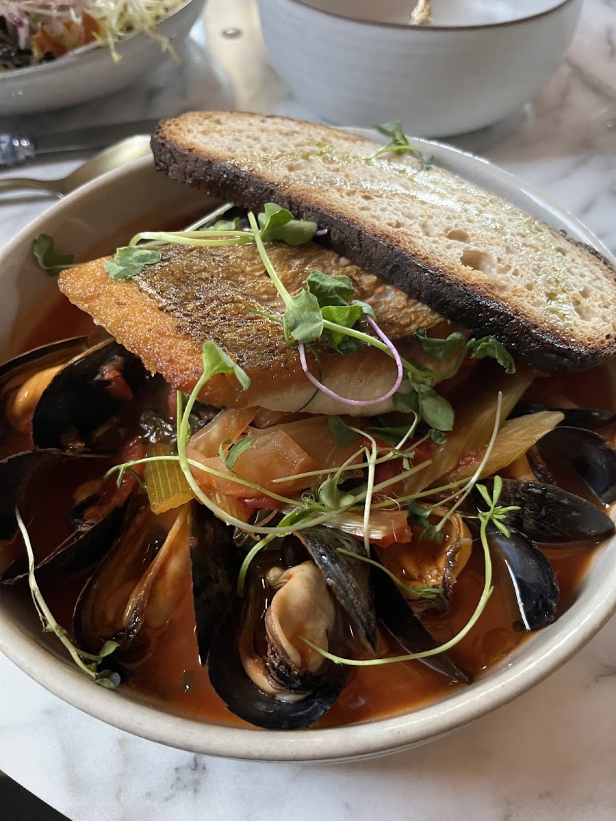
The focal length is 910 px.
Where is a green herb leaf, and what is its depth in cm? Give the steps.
Position in the image: (400, 143)
Opposite edges: (374, 126), (430, 165)
Size in pixels = √((430 - 374)² + (165 - 126)²) = 68 px
True size ≈ 2.6 cm
Distance = focal length × true size / size in pixels = 910 × 2.6 / 68 = 34.8 cm
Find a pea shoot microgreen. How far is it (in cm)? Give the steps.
Position in the image: (61, 632)
Opposite edges: (15, 509), (107, 688)
Size in pixels = √((107 - 15)² + (688 - 509)²) = 201 px
True size ≈ 5.5 cm
Distance = focal length × true size / size in pixels = 910 × 5.5 / 201 = 24.9 cm
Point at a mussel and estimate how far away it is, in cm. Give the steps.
Position in the image: (280, 628)
Opposite edges: (242, 717), (352, 538)
Size in pixels = √((352 - 242)² + (717 - 538)²) = 210 px
True size ≈ 5.7 cm
Distance = focal length × true size / size in pixels = 910 × 5.7 / 210 = 24.7 cm
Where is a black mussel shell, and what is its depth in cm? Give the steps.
Position in the image: (210, 573)
Opposite edges: (204, 663), (210, 512)
Size in pixels = √((210 - 204)² + (663 - 512)²) = 151 px
True size ≈ 4.3 cm
Distance = focal length × true size / size in pixels = 910 × 4.3 / 151 = 25.9 cm
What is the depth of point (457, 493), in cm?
26.9
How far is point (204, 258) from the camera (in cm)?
29.4
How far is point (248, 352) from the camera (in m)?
0.27
